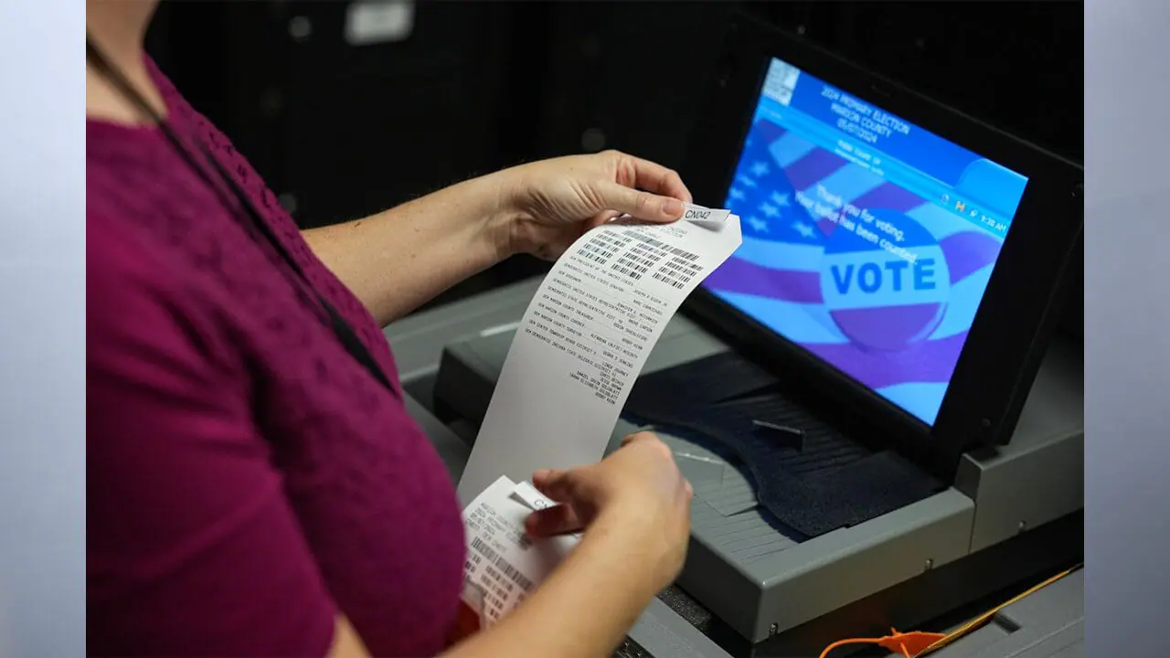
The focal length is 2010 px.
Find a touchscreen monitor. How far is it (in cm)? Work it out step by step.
Location: (865, 234)
Edges: (767, 73), (949, 382)
Span in pixels = √((949 - 767)² + (382 - 73)²) = 359 px
Actual span ≈ 30.1 cm
Depth = focal length · actual span / span in pixels = 2010 · 30.1 / 359 = 168.5 cm
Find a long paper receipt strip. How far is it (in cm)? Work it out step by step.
Location: (575, 386)
Edges: (466, 599), (690, 206)
Span in pixels = √((690 - 466)² + (599 - 206)²) = 452 px
Actual span ≈ 34.7 cm
Depth = focal length · actual span / span in pixels = 2010 · 34.7 / 452 = 154.3 cm
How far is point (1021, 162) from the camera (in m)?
1.566
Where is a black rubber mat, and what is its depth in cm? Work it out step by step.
Location: (773, 457)
Edges: (643, 377), (902, 506)
Span in pixels = √((902 - 643)² + (506 - 377)²) = 289 px
Actual span ≈ 24.4 cm
Depth = focal length · actual span / span in pixels = 2010 · 24.4 / 289 = 169.7 cm
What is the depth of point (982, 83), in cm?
190.3
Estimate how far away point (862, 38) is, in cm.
196.8
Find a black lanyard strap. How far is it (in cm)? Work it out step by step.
Location: (250, 211)
Edges: (86, 38), (395, 394)
Span in pixels = √((395 - 86)² + (394 - 38)²) = 471 px
Actual span ≈ 28.3 cm
Depth = focal length · actual span / span in pixels = 2010 · 28.3 / 471 = 120.8 cm
